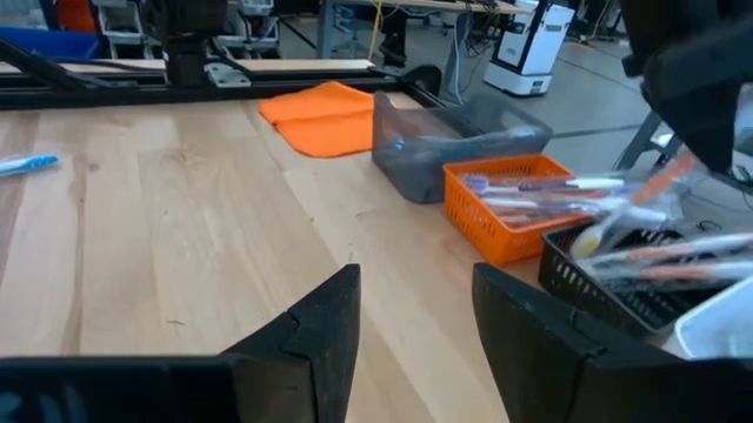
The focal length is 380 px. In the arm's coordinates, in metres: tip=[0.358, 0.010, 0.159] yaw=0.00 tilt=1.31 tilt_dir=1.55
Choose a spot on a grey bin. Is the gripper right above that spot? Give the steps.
Grey bin: pixel (408, 160)
Where the gripper would land: below the image
Error right in the image ~ 0.034 m
Error up in the image ~ 0.297 m
Image right, in the arm's axes = (cos(yaw), sin(yaw)) = (cos(0.00), sin(0.00)) = (1.000, 0.000)
Image up, in the arm's axes = (-sin(yaw), cos(yaw)) = (0.000, 1.000)
Move = error right * image right + error up * image up = 0.034 * (1.000, 0.000) + 0.297 * (0.000, 1.000) = (0.034, 0.297) m
Target = tip + move = (0.358, 0.010) + (0.034, 0.297) = (0.392, 0.307) m
Length of the move = sqrt(0.034**2 + 0.297**2) = 0.299 m
Lined up (within 0.02 m)? 0.299 >= 0.02, so no
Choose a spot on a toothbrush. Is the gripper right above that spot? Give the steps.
Toothbrush: pixel (586, 242)
Where the gripper would land: below the image
Error right in the image ~ 0.195 m
Error up in the image ~ 0.191 m
Image right, in the arm's axes = (cos(yaw), sin(yaw)) = (cos(0.00), sin(0.00)) = (1.000, 0.000)
Image up, in the arm's axes = (-sin(yaw), cos(yaw)) = (0.000, 1.000)
Move = error right * image right + error up * image up = 0.195 * (1.000, 0.000) + 0.191 * (0.000, 1.000) = (0.195, 0.191) m
Target = tip + move = (0.358, 0.010) + (0.195, 0.191) = (0.553, 0.201) m
Length of the move = sqrt(0.195**2 + 0.191**2) = 0.273 m
Lined up (within 0.02 m)? 0.273 >= 0.02, so no
